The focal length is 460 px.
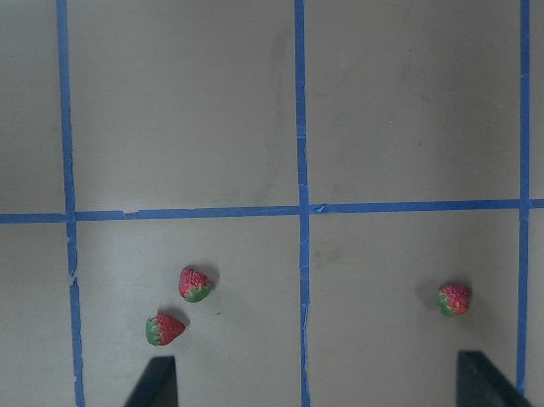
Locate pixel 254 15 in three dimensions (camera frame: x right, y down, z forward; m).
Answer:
(-0.018, -0.193, 0.469)

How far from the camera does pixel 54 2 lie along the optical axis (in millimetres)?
466

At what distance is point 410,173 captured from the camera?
0.48 meters

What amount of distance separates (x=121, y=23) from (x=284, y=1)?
0.17 m

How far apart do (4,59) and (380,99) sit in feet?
1.27

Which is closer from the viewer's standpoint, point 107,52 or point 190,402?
point 107,52

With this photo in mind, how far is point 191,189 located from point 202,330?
15.1 centimetres

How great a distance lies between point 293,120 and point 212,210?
0.13 m

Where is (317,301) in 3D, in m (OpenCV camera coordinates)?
(0.049, 0.105, 0.495)

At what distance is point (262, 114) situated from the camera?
47.7 centimetres

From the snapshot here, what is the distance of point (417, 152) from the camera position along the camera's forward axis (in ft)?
1.58

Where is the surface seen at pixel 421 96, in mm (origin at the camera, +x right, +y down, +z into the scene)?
(156, -112, 478)

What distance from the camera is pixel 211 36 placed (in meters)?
0.47

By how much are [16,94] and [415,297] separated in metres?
0.47

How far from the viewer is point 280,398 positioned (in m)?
0.50

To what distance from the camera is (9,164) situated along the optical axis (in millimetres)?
478

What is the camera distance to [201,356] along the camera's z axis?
49.8cm

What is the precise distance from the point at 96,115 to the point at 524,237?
0.47 meters

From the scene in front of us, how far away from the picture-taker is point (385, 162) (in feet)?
1.58
